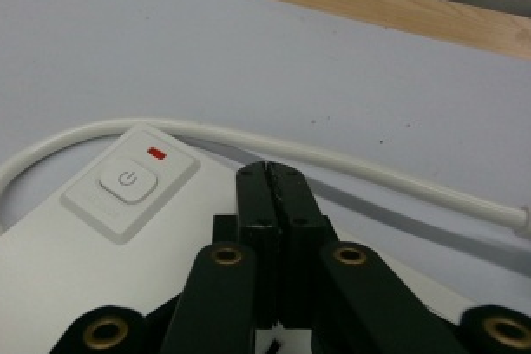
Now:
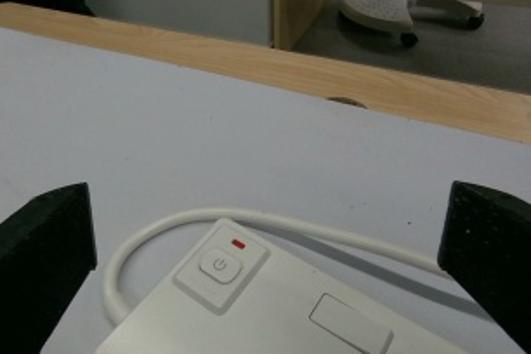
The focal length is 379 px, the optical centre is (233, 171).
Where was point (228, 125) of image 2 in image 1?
[168, 27]
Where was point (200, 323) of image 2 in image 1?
[91, 254]
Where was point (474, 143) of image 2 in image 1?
[460, 56]
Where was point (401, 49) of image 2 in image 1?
out of view
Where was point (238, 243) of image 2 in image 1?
[157, 153]
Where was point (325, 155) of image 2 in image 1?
[284, 63]
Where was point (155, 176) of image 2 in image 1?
[68, 81]
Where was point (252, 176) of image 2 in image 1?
[192, 84]
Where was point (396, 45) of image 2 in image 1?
out of view
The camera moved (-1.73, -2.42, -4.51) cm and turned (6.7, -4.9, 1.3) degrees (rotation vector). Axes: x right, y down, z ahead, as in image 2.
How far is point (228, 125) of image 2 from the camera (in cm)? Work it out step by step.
Match in image 1: (168, 27)
Lens distortion: small
With the camera's turn undone = (168, 27) rotated by (-6.7, 4.9, -1.3) degrees = (200, 78)
Parallax in y = 78 - 125 = -47 px
Pixels from centre = 78 - 171 = -93 px
Depth = (focal length * move down - pixels from centre * move ahead) / parallax = (379 * (-2.42) - (-93) * (-4.51)) / (-47) = (-917.18 - 419.43) / (-47) = -1336.61 / (-47) = 28.4 cm
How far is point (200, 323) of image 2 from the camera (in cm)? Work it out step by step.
Match in image 1: (91, 254)
Lens distortion: small
With the camera's turn undone = (91, 254) rotated by (-6.7, 4.9, -1.3) degrees = (125, 302)
Parallax in x = 125 - 200 = -75 px
Pixels from centre = 125 - 233 = -108 px
Depth = (focal length * move right - pixels from centre * move ahead) / parallax = (379 * (-1.73) - (-108) * (-4.51)) / (-75) = (-655.67 - 487.08) / (-75) = -1142.75 / (-75) = 15.2 cm
